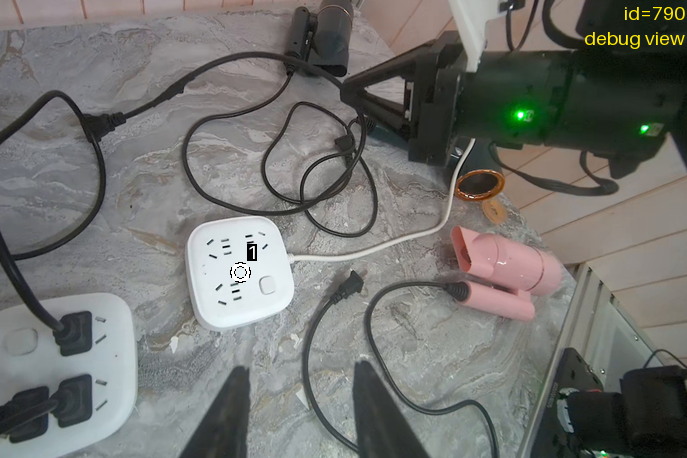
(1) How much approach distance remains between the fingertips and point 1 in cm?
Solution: Ignoring sideways offset, point 1 is ahead of the fingertips along the gripper's pointing direction by 16.7 centimeters.
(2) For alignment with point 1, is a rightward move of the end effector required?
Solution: No.
